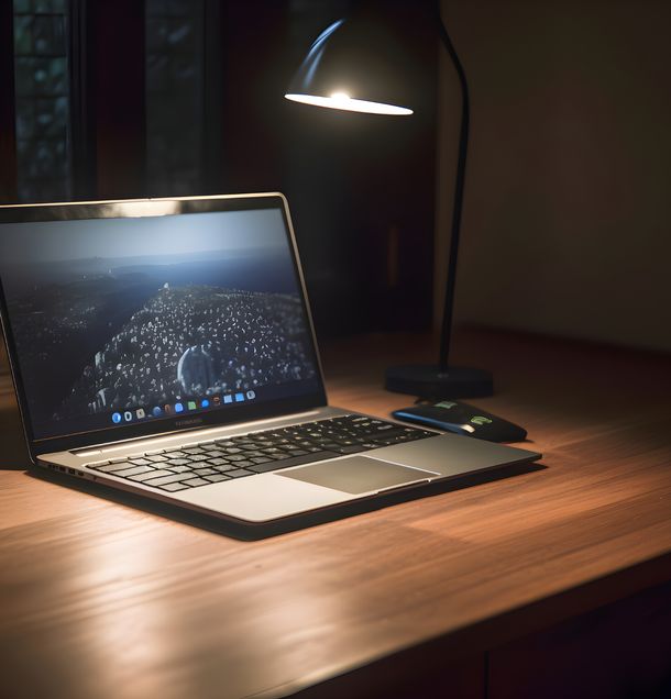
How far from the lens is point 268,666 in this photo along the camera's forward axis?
0.68 meters

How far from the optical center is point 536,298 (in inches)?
80.9

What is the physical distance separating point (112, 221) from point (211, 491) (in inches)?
14.8

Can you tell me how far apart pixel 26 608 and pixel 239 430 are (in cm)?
49

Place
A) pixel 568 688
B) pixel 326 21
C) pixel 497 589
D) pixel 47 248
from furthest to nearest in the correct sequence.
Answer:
pixel 326 21
pixel 47 248
pixel 568 688
pixel 497 589

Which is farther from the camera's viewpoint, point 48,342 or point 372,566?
point 48,342

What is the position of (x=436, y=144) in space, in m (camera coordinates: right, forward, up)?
(0.19, 2.10, 0.39)

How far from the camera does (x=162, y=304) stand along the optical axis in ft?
4.09

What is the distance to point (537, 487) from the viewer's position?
1088mm

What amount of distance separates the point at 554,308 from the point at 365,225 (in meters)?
0.37

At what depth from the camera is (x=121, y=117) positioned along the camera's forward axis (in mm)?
1642

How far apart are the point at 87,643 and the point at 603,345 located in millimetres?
1394

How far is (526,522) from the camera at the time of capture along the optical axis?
0.98m

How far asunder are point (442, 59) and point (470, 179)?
228 mm

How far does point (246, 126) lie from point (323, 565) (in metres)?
1.10

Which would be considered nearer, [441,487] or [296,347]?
[441,487]

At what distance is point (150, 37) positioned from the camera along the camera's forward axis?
1.69 metres

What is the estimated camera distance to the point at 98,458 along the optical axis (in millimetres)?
1108

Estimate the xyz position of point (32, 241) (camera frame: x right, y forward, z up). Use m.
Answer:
(-0.31, 1.16, 0.11)

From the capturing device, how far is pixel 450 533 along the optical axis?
941 mm

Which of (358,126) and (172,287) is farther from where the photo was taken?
(358,126)

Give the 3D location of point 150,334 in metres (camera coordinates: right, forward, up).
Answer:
(-0.20, 1.22, 0.02)

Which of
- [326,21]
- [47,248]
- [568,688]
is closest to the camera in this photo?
[568,688]
